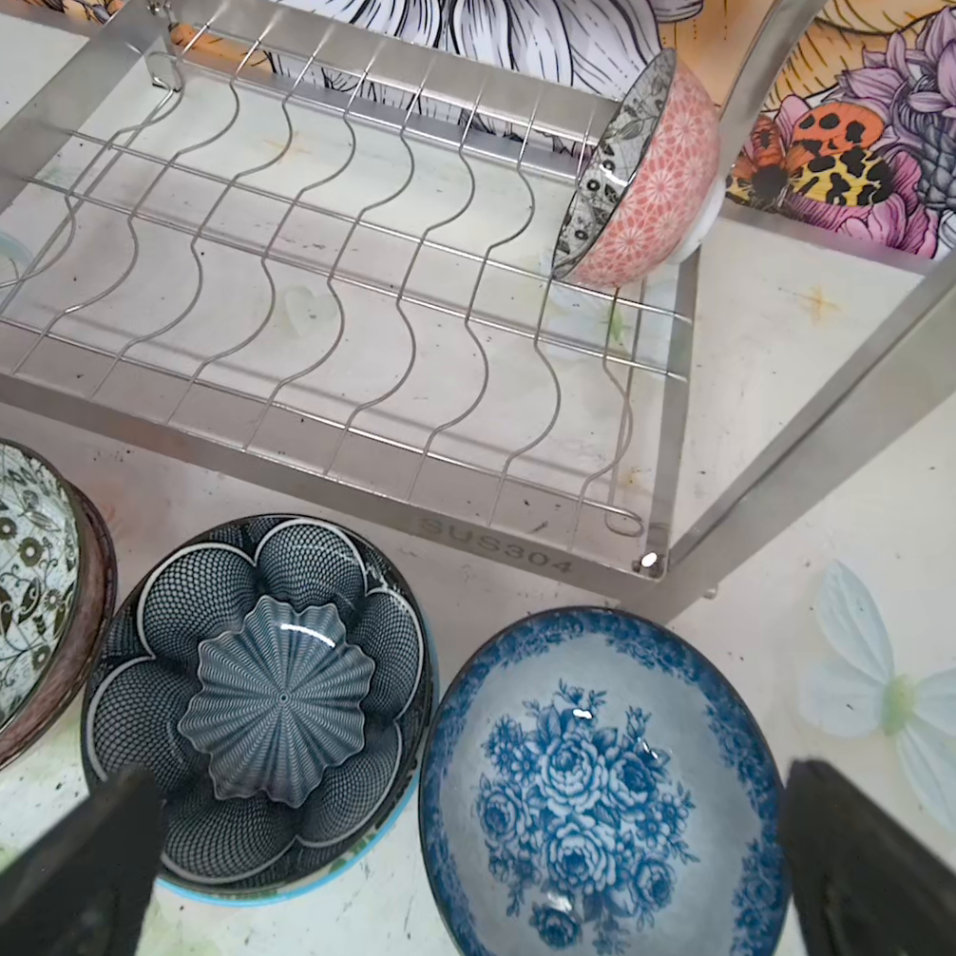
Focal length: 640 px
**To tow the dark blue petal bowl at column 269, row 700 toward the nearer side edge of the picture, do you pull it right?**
no

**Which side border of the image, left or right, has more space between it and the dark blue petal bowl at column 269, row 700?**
right

